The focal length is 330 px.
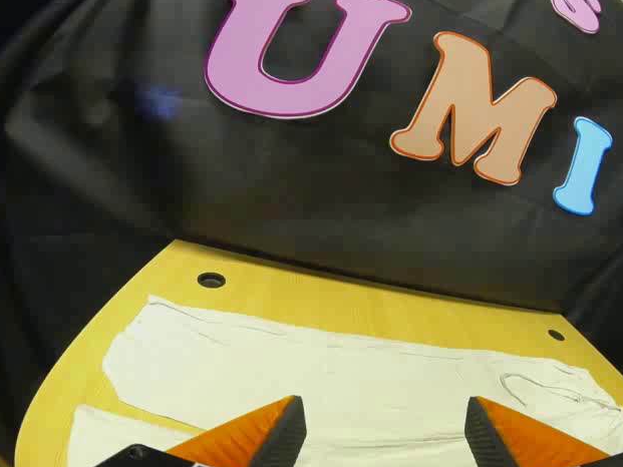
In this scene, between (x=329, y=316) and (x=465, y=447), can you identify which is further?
(x=329, y=316)

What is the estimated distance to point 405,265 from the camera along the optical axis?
647 mm

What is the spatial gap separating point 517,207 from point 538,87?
0.301 meters

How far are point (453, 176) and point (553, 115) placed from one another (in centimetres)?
27.3

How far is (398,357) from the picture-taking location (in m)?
0.436

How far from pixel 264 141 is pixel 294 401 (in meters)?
0.509

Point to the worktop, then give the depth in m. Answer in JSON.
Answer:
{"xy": [351, 300], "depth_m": 0.588}

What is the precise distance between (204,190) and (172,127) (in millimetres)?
157

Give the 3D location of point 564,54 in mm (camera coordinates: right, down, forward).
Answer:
(467, -449, 404)

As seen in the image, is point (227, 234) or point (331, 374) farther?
point (227, 234)

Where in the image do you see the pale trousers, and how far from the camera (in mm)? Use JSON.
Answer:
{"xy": [371, 400], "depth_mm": 342}

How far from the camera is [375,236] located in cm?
62.7

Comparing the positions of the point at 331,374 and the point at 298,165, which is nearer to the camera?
the point at 331,374

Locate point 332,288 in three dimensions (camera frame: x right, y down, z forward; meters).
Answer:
(0.040, 0.121, 0.621)

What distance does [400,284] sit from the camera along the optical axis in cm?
67.2

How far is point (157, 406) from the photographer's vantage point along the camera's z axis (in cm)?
28.0

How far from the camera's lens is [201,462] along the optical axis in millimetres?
74

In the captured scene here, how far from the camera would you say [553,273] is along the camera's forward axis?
2.047ft

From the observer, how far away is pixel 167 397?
0.297 meters
